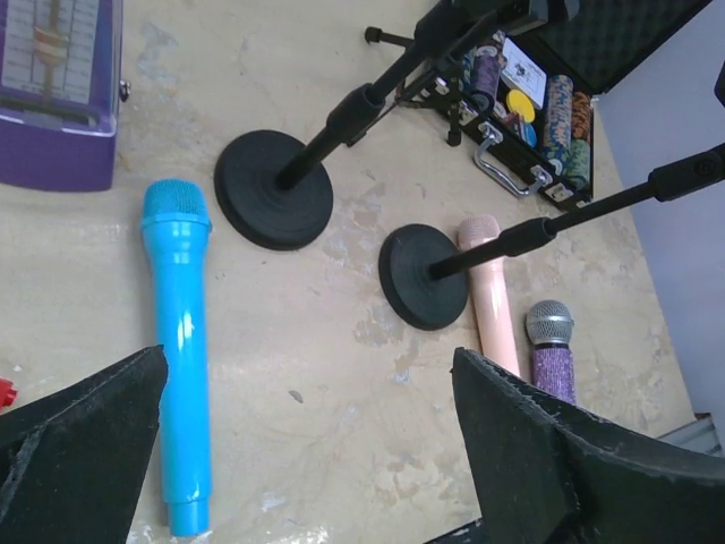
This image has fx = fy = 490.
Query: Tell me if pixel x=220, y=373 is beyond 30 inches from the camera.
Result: no
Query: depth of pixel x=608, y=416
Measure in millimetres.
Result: 629 millimetres
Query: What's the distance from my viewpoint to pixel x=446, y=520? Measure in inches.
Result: 17.3 inches
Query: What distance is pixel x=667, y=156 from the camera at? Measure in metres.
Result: 0.807 metres
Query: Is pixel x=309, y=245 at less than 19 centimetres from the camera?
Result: no
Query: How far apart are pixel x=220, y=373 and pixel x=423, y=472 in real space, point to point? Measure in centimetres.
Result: 20.9 centimetres
